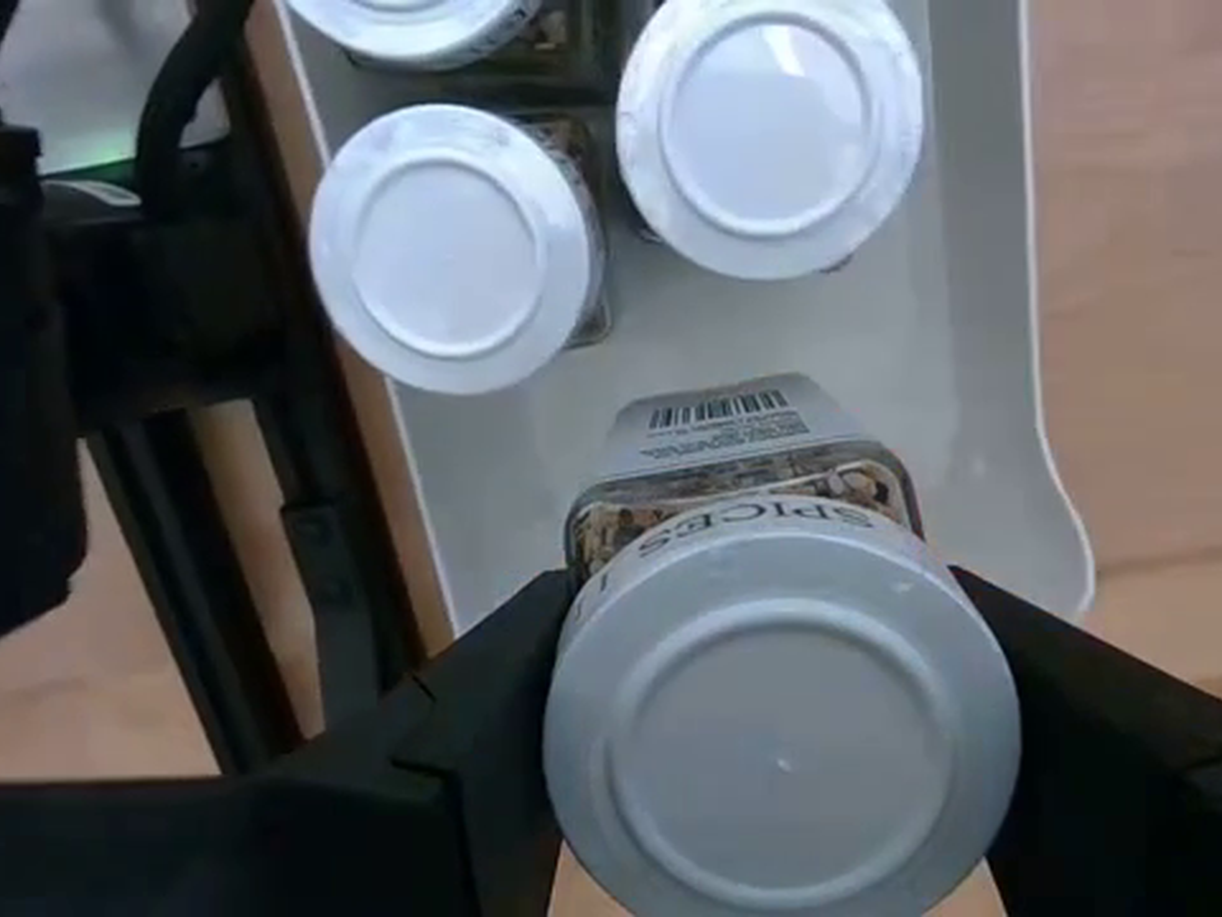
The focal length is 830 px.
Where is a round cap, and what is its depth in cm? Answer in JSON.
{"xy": [456, 230], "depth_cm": 13.1}
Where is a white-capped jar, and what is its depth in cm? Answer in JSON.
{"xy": [785, 714], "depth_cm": 7.5}
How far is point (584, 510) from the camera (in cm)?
10.0
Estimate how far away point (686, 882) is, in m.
0.077
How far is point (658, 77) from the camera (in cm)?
12.0
